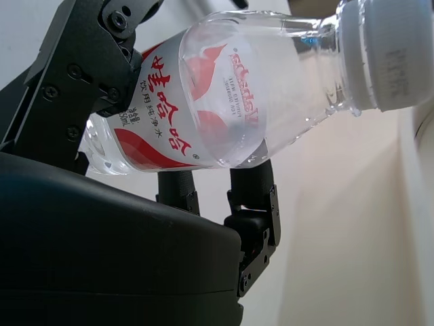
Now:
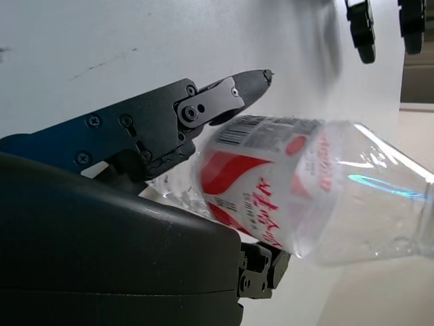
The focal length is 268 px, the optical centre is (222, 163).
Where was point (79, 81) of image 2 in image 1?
out of view
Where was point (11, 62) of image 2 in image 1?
out of view
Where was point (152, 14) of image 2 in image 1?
out of view
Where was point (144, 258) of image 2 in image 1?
on the gripper
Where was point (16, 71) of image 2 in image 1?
out of view
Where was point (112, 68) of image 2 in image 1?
out of view
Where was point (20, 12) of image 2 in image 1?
out of view
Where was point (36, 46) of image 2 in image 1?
out of view
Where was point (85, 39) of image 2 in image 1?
out of view
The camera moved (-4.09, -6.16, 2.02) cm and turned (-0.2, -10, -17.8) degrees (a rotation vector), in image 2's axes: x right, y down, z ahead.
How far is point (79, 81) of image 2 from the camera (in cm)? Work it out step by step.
In image 1: out of view, so can't triangulate
Estimated depth ≈ 14.6 cm
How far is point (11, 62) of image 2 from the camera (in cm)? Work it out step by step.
In image 1: out of view, so can't triangulate
Estimated depth ≈ 12.3 cm
